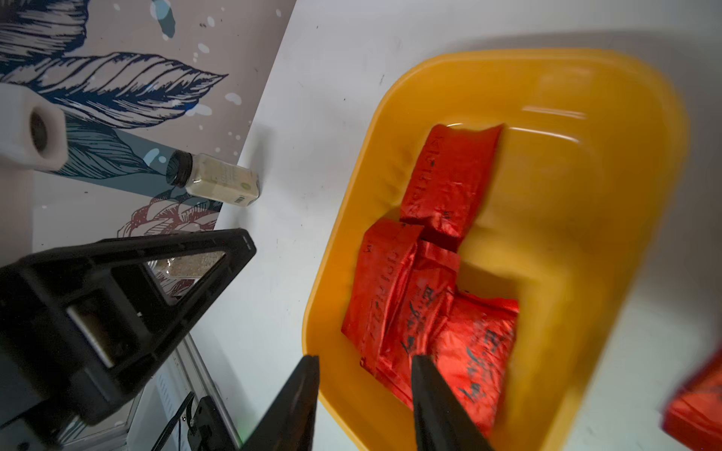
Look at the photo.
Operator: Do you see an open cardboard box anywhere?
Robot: Nope
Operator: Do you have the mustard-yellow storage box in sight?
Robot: Yep
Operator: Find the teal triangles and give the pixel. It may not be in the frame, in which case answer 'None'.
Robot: None
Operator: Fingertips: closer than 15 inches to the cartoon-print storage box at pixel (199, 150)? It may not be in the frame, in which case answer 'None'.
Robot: None
